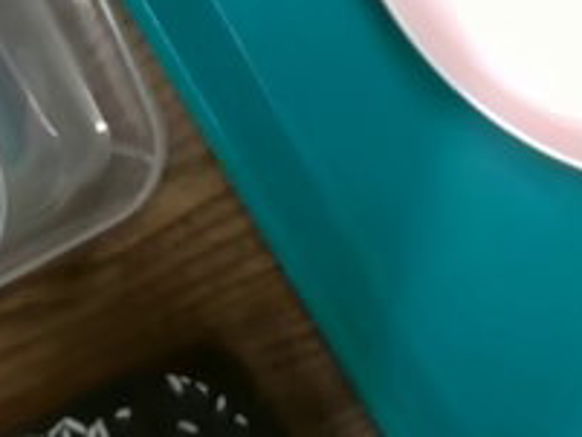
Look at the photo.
- Which is closest to the camera between the spot at 146,296 and the spot at 568,114?
- the spot at 568,114
- Can you estimate how far the spot at 221,395 is from the spot at 568,114?
- about 11.9 cm
- What depth would a depth sensor at the camera report for the spot at 241,15?
- about 24.5 cm
- camera to the spot at 36,111 distance pls
- about 24.9 cm
